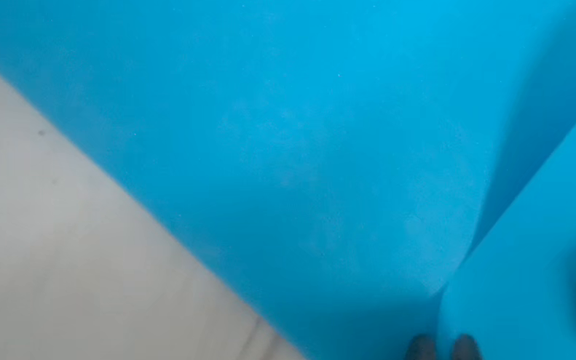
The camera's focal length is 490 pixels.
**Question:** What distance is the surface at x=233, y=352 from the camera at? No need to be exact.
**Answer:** 10 cm

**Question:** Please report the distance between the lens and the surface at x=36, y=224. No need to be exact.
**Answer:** 10 cm

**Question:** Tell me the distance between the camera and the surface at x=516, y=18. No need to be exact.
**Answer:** 9 cm

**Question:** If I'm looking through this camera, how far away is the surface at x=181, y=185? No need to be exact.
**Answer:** 10 cm

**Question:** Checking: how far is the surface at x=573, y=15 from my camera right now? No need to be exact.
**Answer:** 9 cm

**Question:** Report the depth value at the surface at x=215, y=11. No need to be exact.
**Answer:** 9 cm

